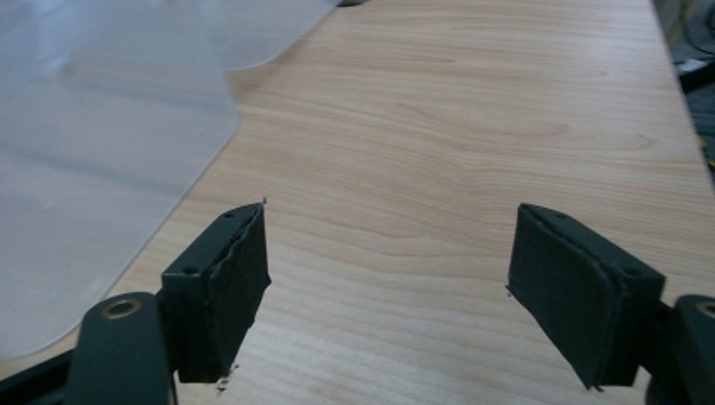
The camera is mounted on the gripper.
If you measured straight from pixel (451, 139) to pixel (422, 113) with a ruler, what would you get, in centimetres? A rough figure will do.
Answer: approx. 3 cm
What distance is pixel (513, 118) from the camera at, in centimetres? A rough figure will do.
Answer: approx. 21 cm
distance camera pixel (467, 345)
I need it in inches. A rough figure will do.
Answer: approx. 5 in
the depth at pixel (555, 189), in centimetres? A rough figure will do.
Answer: approx. 18 cm
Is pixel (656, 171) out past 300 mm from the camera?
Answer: no
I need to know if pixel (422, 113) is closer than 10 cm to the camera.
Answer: no
